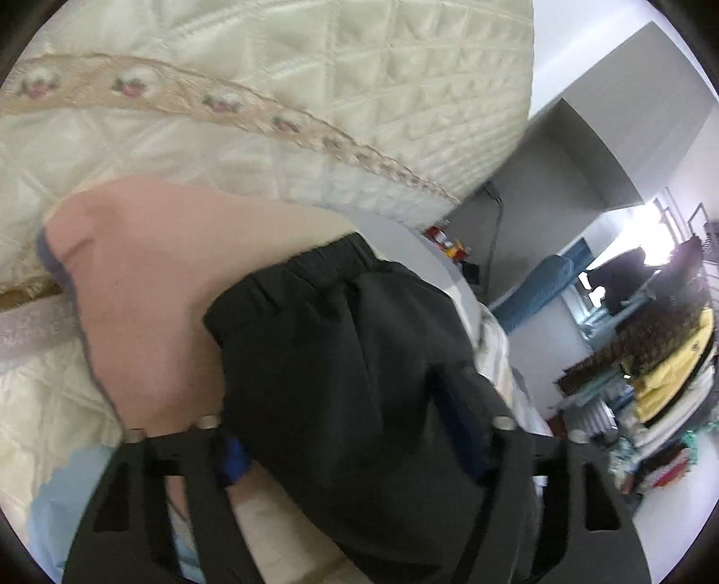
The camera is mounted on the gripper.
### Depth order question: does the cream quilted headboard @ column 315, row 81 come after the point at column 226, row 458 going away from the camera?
yes

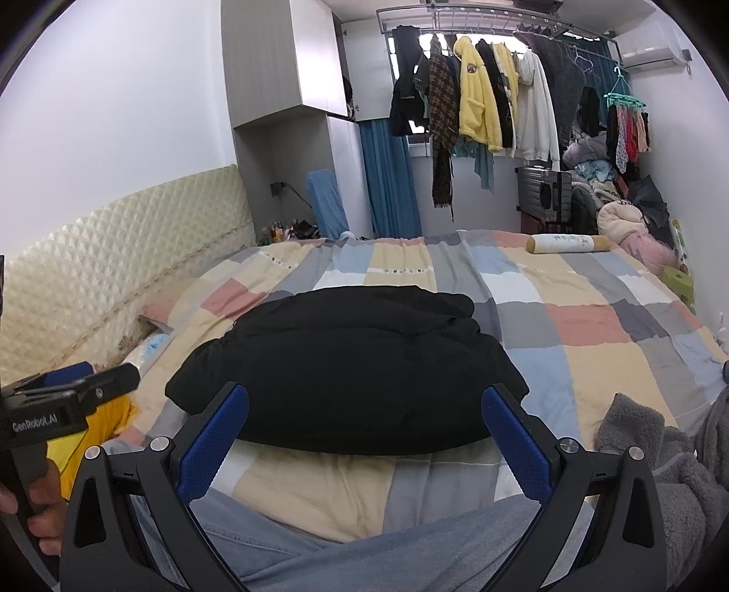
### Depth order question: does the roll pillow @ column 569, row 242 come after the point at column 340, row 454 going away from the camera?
yes

